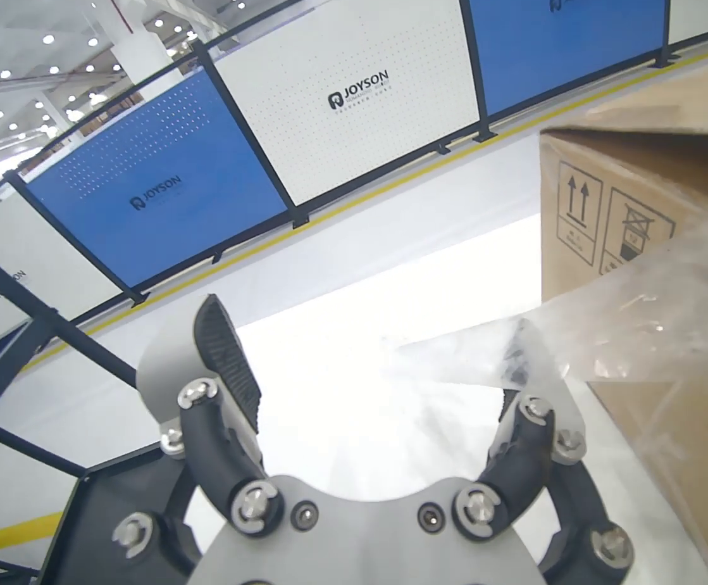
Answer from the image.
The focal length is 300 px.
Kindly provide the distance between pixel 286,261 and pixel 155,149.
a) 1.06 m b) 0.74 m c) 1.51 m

a) 1.06 m

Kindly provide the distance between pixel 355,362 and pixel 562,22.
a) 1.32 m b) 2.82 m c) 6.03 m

b) 2.82 m

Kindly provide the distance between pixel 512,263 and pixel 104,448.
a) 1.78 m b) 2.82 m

a) 1.78 m

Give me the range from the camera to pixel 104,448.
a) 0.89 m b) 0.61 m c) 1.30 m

c) 1.30 m

